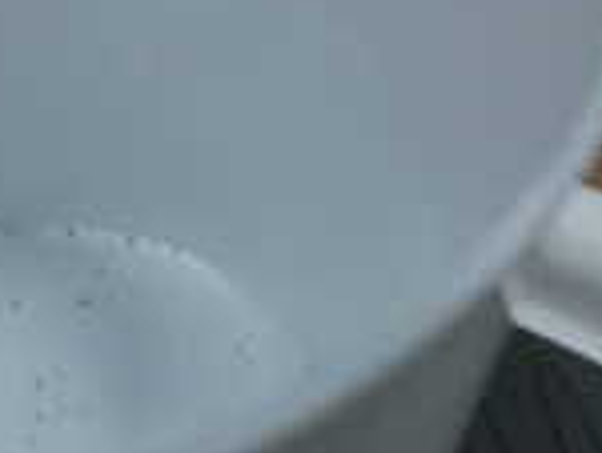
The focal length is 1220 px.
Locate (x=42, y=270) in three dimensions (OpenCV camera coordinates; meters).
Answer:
(-0.026, 0.005, 0.123)

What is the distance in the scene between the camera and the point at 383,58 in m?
0.092

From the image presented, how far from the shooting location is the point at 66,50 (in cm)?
11.2

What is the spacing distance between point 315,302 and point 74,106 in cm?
3.0

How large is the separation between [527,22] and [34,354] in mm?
64

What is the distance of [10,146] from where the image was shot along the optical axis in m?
0.119

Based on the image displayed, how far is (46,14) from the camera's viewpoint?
0.109m

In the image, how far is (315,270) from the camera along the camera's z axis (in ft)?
0.373

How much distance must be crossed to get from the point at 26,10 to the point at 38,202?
0.076 feet

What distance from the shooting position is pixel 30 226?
12.6 centimetres

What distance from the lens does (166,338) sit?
119 mm

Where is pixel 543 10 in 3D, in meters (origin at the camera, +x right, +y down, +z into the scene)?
(0.014, -0.012, 0.070)

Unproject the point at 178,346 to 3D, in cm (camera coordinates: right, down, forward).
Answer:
(-1.2, 1.2, 11.9)

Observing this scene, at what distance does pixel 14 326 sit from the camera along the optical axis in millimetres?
119

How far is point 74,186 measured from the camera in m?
0.123

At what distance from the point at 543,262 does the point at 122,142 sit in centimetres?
5.0
